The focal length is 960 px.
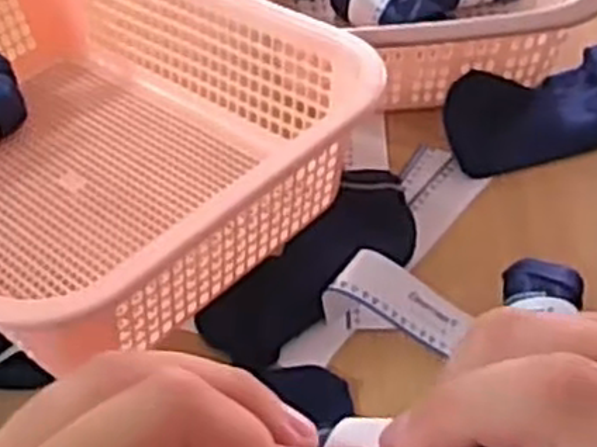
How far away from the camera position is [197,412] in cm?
19.5

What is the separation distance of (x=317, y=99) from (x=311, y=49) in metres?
0.033

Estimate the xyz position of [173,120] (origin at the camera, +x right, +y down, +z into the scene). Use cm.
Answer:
(-9.7, -8.0, 73.7)

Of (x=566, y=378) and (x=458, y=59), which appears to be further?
(x=458, y=59)

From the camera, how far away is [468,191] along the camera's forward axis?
701 millimetres

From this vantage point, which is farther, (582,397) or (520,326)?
(520,326)

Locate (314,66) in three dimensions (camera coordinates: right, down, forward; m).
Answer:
(0.010, -0.105, 0.644)

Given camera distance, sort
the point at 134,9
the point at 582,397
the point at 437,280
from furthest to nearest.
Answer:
the point at 134,9 > the point at 437,280 > the point at 582,397

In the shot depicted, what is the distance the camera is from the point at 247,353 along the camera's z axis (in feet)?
2.009

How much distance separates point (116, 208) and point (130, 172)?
0.038 metres

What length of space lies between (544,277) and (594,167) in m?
0.141

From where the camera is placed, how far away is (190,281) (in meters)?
0.551

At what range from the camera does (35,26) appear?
0.806 meters

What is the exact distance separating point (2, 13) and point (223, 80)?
0.212 meters

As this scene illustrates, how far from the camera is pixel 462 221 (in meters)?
0.678

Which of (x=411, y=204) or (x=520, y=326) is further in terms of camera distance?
(x=411, y=204)

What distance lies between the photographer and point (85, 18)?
80.3cm

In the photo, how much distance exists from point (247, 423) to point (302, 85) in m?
0.479

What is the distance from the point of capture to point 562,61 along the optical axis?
30.55 inches

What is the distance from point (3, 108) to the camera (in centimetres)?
71.3

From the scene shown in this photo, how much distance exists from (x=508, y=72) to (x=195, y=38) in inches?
9.32

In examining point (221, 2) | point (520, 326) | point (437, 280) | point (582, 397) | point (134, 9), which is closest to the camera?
point (582, 397)

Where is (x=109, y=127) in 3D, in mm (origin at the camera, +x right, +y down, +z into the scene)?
(-146, -74, 733)
